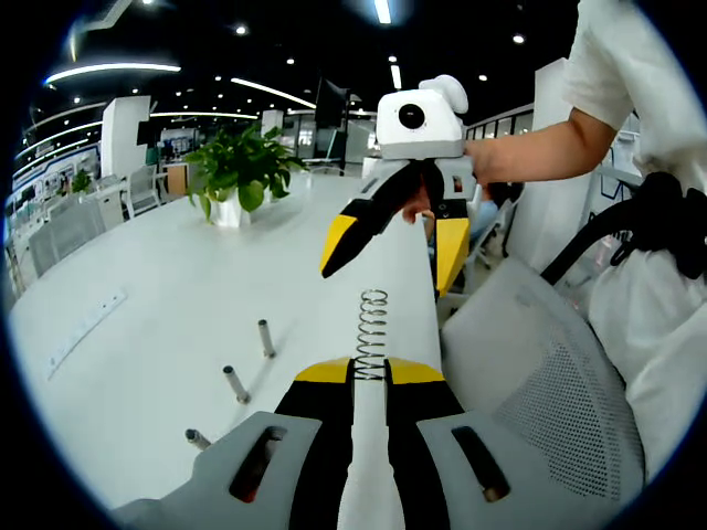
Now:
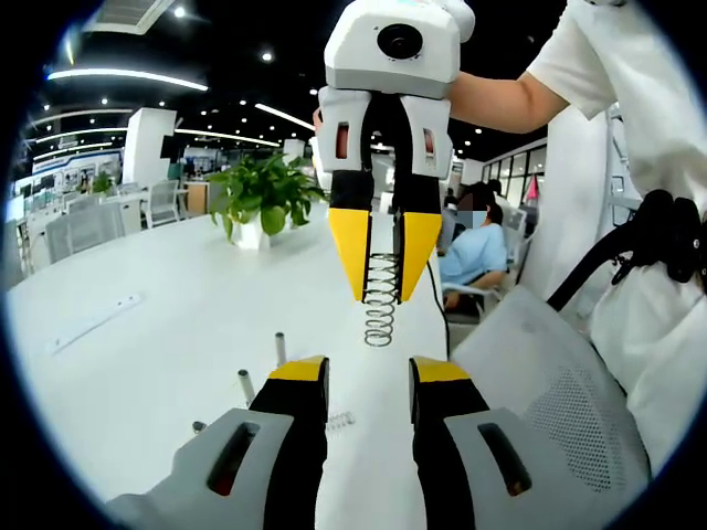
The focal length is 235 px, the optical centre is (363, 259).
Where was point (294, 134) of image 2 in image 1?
[272, 104]
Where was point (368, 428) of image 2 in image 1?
[361, 413]
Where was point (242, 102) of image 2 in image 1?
[217, 77]
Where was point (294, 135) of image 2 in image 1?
[272, 106]
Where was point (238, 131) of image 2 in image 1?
[214, 108]
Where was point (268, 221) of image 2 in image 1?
[247, 197]
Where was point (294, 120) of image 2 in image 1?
[271, 91]
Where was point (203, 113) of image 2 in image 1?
[178, 93]
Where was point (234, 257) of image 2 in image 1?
[214, 238]
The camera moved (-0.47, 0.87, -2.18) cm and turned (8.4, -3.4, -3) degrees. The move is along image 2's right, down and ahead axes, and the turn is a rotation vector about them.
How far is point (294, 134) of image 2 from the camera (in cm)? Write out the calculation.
Match in image 1: (272, 104)
Lens distortion: too large to triangulate
Depth by eye ~ 561.4 cm
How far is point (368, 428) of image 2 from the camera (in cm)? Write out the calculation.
Match in image 1: (361, 413)
Lens distortion: too large to triangulate
Depth by eye ~ 20.9 cm
